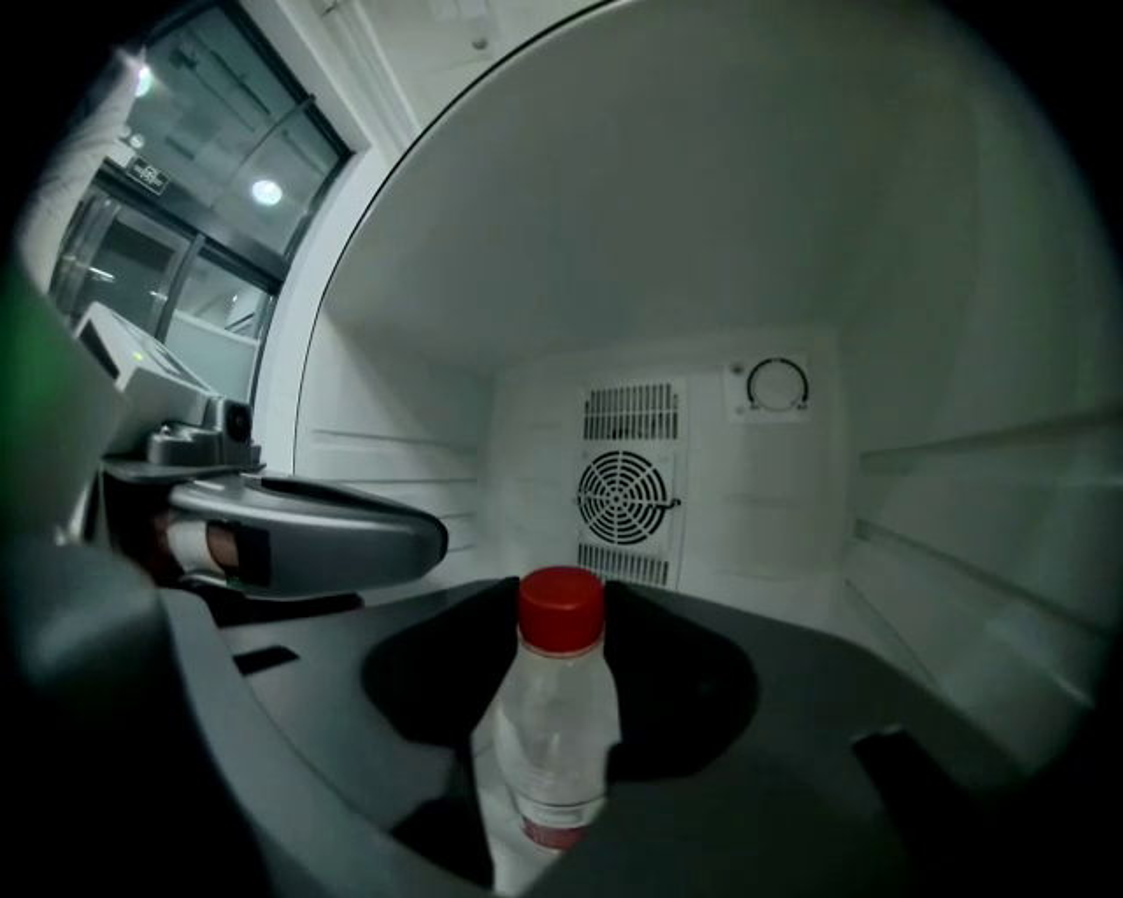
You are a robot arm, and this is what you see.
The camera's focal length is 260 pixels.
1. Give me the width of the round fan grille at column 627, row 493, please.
8.2cm
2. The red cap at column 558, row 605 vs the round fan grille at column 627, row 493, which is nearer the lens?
The red cap
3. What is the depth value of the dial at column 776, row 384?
16.3cm
